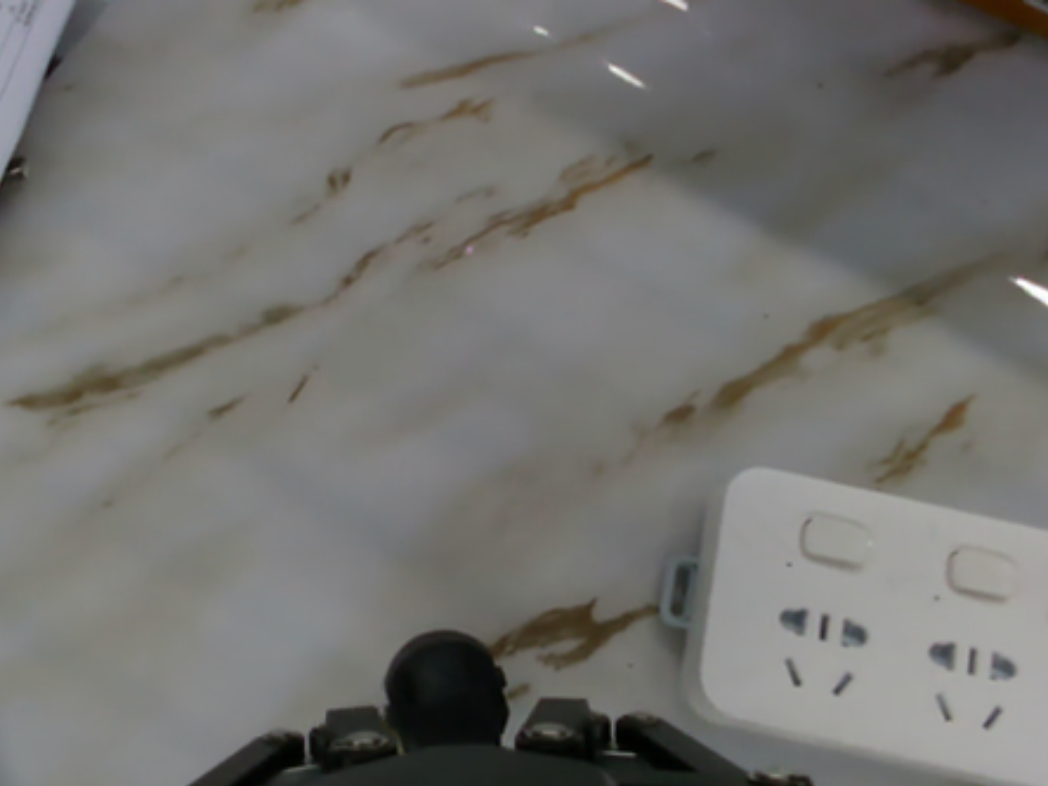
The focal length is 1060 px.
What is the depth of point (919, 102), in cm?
38.2
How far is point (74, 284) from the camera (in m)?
0.356
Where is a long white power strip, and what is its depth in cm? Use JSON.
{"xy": [954, 640], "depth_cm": 30.0}
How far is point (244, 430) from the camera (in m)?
0.343
